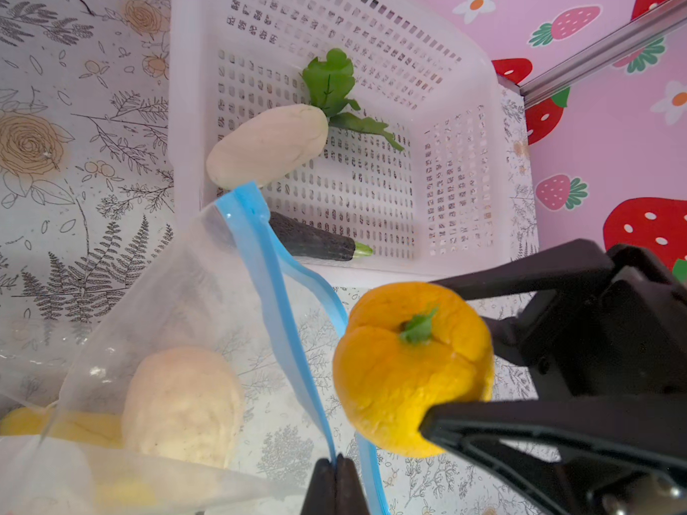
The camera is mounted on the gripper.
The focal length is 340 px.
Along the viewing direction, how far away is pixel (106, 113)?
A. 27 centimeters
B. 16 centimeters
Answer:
A
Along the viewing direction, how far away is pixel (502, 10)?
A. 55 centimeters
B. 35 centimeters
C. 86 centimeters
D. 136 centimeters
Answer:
A
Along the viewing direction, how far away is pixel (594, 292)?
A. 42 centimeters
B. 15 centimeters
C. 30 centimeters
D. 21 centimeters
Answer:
B
